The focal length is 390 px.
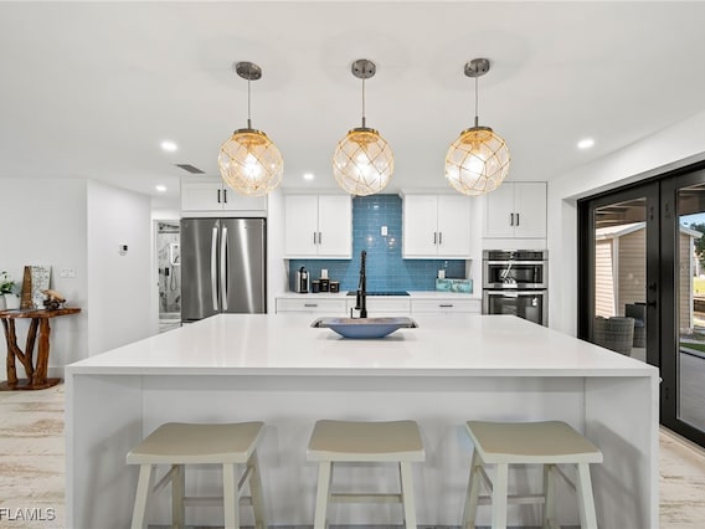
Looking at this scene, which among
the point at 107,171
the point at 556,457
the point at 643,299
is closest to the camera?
the point at 556,457

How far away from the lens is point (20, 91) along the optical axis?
216 cm

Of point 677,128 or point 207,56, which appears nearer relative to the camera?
point 207,56

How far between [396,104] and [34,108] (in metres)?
2.14

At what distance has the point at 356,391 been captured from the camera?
180cm

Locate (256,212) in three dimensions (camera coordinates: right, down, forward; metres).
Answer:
(-1.05, -0.56, 4.36)

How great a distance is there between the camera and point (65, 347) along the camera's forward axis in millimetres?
4443

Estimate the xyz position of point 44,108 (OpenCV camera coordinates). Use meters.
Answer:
(-1.83, -0.92, 2.40)

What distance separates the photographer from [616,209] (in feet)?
11.2

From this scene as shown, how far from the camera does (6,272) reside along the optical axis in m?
4.35

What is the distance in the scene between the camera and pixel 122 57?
180cm

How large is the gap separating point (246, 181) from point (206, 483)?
144 centimetres

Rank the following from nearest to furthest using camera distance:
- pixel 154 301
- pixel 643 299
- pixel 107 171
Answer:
pixel 643 299
pixel 107 171
pixel 154 301

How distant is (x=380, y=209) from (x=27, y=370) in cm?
408

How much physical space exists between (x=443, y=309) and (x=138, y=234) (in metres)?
4.11

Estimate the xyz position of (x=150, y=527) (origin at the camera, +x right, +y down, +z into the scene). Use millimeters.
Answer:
(-933, 1217, 1862)

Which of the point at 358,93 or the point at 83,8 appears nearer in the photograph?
the point at 83,8

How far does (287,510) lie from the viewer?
6.06 ft

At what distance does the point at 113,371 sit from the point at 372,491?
1.22 m

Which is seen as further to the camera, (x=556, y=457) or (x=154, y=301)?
(x=154, y=301)

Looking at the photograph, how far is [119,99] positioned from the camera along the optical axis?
2.25 metres

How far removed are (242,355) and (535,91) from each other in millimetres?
1960

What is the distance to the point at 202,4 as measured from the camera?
143cm
